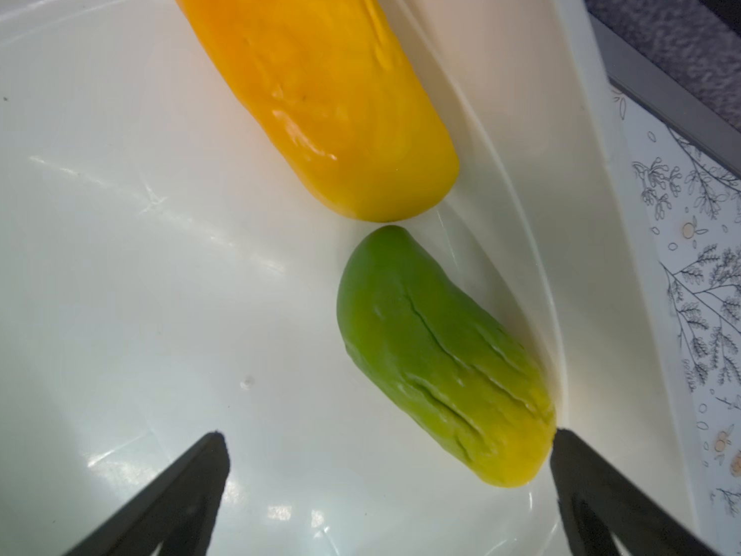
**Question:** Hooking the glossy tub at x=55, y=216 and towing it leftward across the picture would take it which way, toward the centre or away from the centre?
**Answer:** away from the centre

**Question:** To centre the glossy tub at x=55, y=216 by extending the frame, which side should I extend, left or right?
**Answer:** left

